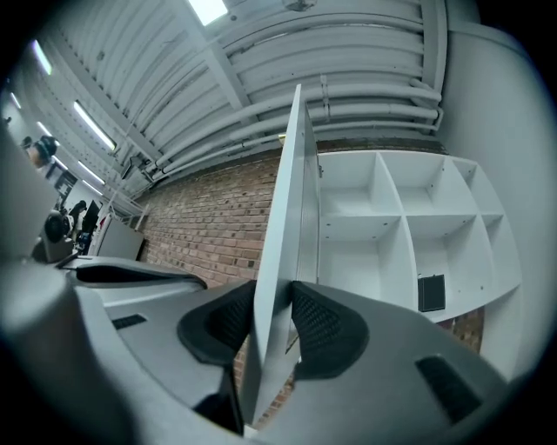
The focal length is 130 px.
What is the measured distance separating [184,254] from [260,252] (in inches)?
28.17

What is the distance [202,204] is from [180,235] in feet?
1.192

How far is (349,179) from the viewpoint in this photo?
61.9 centimetres

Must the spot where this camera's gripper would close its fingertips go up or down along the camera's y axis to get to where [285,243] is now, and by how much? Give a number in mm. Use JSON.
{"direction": "up", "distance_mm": 34}

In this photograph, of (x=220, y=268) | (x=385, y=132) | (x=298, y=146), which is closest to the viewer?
(x=298, y=146)

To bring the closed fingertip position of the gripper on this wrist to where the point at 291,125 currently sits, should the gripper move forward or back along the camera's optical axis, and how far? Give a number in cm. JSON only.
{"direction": "forward", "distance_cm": 4.7}

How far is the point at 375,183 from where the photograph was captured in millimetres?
511

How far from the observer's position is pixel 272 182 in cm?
98.5

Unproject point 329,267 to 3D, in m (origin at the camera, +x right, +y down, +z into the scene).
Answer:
(0.220, 0.208, 0.526)

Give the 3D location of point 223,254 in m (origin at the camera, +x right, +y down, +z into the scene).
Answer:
(-0.365, 0.233, 0.818)

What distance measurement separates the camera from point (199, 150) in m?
1.257

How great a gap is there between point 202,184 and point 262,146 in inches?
31.51

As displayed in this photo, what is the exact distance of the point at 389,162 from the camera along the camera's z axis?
47.0 cm

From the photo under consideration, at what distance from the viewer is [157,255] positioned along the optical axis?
106.0cm

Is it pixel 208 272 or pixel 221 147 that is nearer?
pixel 208 272

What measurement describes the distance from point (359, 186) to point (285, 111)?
112.1 cm

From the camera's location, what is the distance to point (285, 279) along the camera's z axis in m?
0.097

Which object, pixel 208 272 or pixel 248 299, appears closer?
pixel 248 299

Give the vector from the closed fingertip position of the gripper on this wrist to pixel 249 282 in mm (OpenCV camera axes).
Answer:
(-15, -5, -15)

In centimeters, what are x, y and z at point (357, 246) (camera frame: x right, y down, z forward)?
(34.9, 12.1, 52.4)

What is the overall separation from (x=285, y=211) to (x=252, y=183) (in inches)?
40.06

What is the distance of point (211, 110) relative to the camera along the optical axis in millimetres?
1165

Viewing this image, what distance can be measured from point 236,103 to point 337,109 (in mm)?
879

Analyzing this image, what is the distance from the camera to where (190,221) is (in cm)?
110.9

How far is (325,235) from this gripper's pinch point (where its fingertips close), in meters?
0.469

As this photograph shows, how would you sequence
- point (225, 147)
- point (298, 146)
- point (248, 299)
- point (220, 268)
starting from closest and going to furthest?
point (248, 299) < point (298, 146) < point (220, 268) < point (225, 147)

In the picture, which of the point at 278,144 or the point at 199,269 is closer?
the point at 199,269
